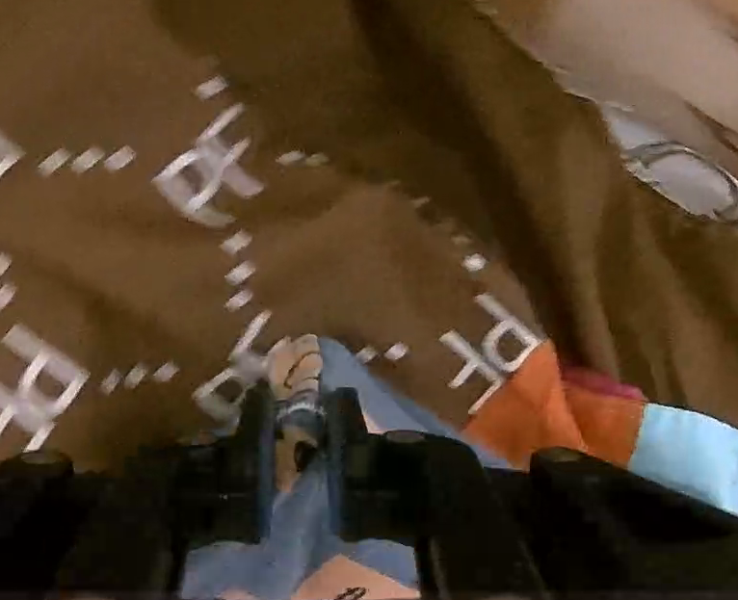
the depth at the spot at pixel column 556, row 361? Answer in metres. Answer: Looks like 0.222 m.
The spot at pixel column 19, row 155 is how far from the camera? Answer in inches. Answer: I'd say 7.0 in.
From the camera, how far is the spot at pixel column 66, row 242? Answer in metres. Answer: I'd say 0.180 m.
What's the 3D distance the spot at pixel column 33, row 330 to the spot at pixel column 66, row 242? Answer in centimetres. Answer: About 2.7 cm, straight-line.
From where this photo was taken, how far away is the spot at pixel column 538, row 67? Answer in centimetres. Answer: Somewhere near 26.9 cm.
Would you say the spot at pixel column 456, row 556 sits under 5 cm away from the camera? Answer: Nope.
